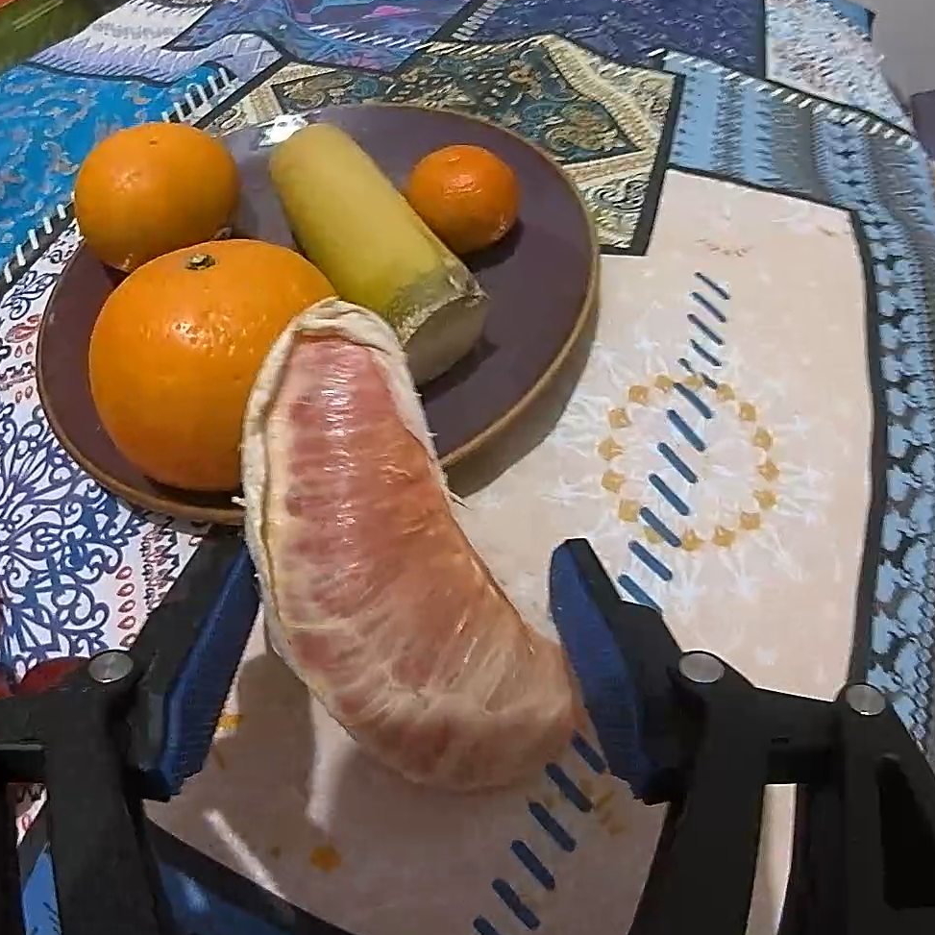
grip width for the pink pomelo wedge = 39 millimetres
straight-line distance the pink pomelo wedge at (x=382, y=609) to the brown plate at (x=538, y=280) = 114 millimetres
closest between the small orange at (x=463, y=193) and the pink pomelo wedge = The pink pomelo wedge
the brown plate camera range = 174 millimetres
